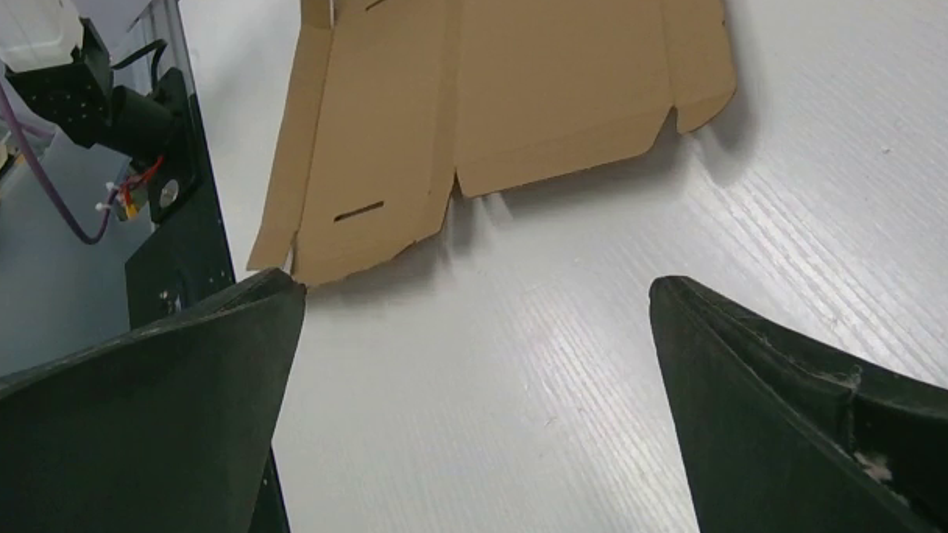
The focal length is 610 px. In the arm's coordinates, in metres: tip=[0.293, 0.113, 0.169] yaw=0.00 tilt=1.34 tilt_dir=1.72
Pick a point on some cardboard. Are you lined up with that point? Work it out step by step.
Cardboard: pixel (516, 53)
Spot straight below the gripper: (676, 378)
Error right in the picture ~ -0.074 m
Error up in the picture ~ 0.209 m
Picture right, in the arm's axes = (cos(yaw), sin(yaw)) = (cos(0.00), sin(0.00)) = (1.000, 0.000)
Picture up, in the arm's axes = (-sin(yaw), cos(yaw)) = (0.000, 1.000)
Move = error right * picture right + error up * picture up = -0.074 * (1.000, 0.000) + 0.209 * (0.000, 1.000) = (-0.074, 0.209) m
New position = tip + move = (0.293, 0.113) + (-0.074, 0.209) = (0.219, 0.322) m
Distance to move = sqrt((-0.074)**2 + 0.209**2) = 0.222 m
Lined up (within 0.02 m)? 0.222 >= 0.02, so no
